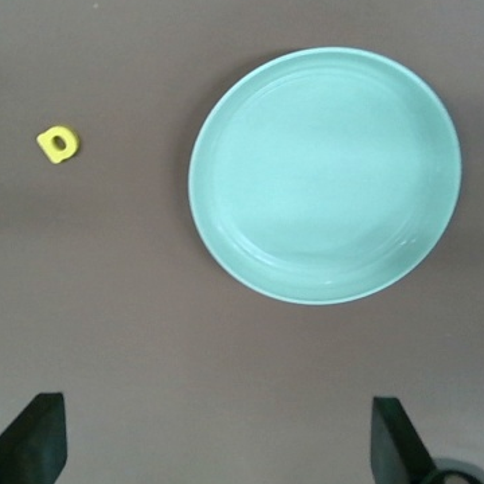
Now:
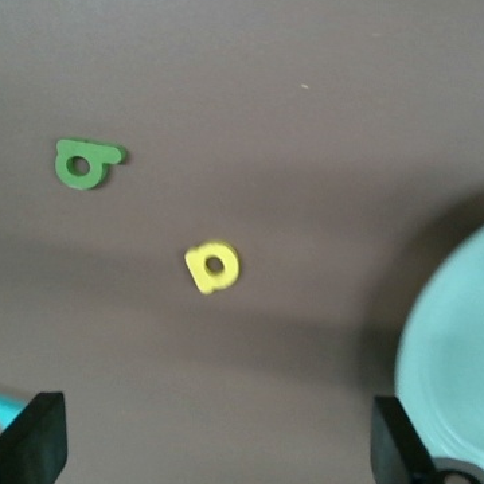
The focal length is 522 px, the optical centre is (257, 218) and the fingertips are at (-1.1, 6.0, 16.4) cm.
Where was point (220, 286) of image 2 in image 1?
[66, 156]
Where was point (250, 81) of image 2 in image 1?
[57, 6]
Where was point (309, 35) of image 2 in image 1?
out of view
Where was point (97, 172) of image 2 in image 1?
out of view
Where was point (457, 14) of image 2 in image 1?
out of view
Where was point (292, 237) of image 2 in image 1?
[110, 115]
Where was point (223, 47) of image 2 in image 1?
out of view
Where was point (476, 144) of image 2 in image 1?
[223, 34]
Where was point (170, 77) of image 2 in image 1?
out of view
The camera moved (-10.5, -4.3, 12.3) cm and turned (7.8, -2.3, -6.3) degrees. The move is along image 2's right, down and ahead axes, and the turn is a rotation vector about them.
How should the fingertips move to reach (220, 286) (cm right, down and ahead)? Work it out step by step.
Match in image 1: (66, 156)
Lens distortion: small
Corrected for the turn = (66, 156) rotated by (-7.8, 2.3, 6.3) degrees = (95, 209)
Disparity in x = 95 - 220 = -125 px
Pixels from centre = 95 - 257 = -162 px
Depth = (focal length × move right - pixels from centre × move ahead) / disparity = (522 × (-10.5) - (-162) × 12.3) / (-125) = (-5481 - (-1992.6)) / (-125) = -3488.4 / (-125) = 27.9 cm
Right of the camera = (x - centre x) × depth / focal length = (220 - 257) × 27.9 / 522 = -2.0 cm
Down from the camera = (y - centre y) × depth / focal length = (286 - 218) × 27.9 / 522 = 3.6 cm
From the fingertips = (right, down, depth) - fingertips = (-2.0, 3.6, 27.9) - (-1.1, 6.0, 16.4) = (-0.9, -2.4, 11.5) cm
Is that point where the fingertips would close? no
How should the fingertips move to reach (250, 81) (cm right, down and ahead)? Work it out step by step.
Match in image 1: (57, 6)
Lens distortion: small
Corrected for the turn = (57, 6) rotated by (-7.8, 2.3, 6.3) degrees = (108, 69)
Disparity in x = 108 - 250 = -142 px
Pixels from centre = 108 - 257 = -149 px
Depth = (focal length × move right - pixels from centre × move ahead) / disparity = (522 × (-10.5) - (-149) × 12.3) / (-142) = (-5481 - (-1832.7)) / (-142) = -3648.3 / (-142) = 25.7 cm
Right of the camera = (x - centre x) × depth / focal length = (250 - 257) × 25.7 / 522 = -0.3 cm
Down from the camera = (y - centre y) × depth / focal length = (81 - 218) × 25.7 / 522 = -6.7 cm
From the fingertips = (right, down, depth) - fingertips = (-0.3, -6.7, 25.7) - (-1.1, 6.0, 16.4) = (0.8, -12.7, 9.3) cm
Is that point where the fingertips would close? no
